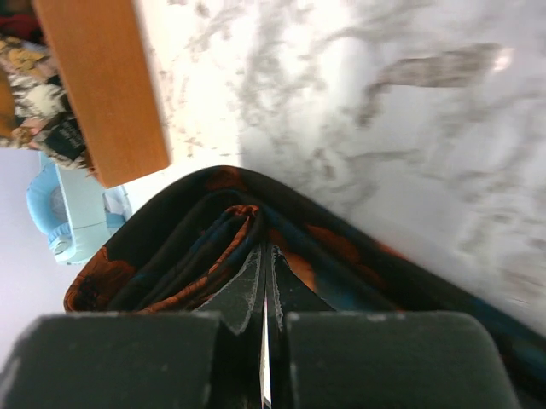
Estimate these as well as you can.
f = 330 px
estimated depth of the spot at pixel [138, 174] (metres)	0.230
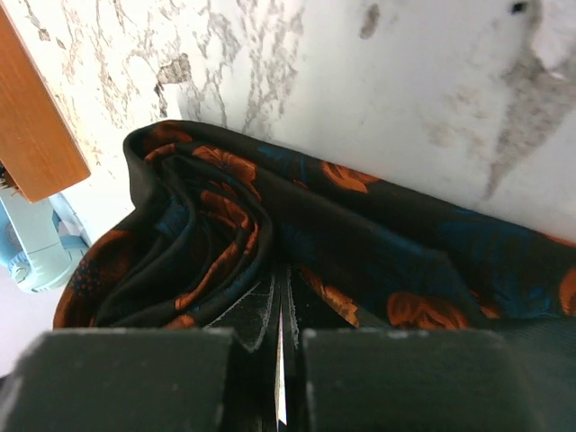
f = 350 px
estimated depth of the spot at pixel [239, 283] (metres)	0.110
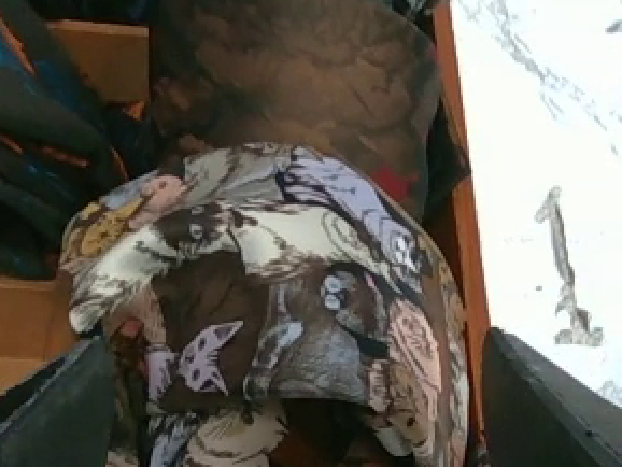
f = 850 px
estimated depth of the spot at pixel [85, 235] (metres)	0.184
